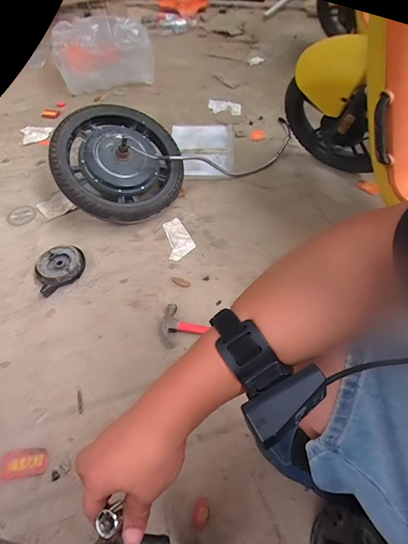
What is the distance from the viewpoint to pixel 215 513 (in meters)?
0.60

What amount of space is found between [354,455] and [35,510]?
0.60m

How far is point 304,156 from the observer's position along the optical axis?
138.3 centimetres

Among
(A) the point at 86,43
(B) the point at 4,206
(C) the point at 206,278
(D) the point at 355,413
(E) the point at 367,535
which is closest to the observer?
(D) the point at 355,413

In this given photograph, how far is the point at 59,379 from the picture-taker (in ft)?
2.43

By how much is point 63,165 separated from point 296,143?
934 millimetres

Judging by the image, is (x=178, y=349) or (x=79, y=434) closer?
(x=79, y=434)

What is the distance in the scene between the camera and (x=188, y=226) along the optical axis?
103.1 cm

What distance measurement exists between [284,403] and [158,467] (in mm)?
111

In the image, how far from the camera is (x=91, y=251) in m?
0.96

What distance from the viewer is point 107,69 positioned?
5.183 ft

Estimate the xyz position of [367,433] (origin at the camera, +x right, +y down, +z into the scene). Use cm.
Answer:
(15.7, 15.5, 31.2)

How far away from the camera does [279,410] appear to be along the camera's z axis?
9.62 inches

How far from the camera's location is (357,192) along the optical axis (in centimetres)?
121.8

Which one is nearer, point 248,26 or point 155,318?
point 155,318

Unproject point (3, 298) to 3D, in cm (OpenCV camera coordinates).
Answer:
(-54.3, 7.3, 87.8)

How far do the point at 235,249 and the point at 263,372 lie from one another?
74.6cm

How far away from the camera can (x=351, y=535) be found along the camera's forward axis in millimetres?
450

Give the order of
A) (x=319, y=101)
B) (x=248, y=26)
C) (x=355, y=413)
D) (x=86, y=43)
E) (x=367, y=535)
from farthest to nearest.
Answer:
(x=248, y=26), (x=86, y=43), (x=319, y=101), (x=367, y=535), (x=355, y=413)

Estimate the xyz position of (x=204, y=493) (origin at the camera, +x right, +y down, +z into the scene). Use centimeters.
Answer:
(0.1, 42.2, 61.9)

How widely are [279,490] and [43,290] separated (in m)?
0.72

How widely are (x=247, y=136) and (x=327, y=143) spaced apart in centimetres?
35.4
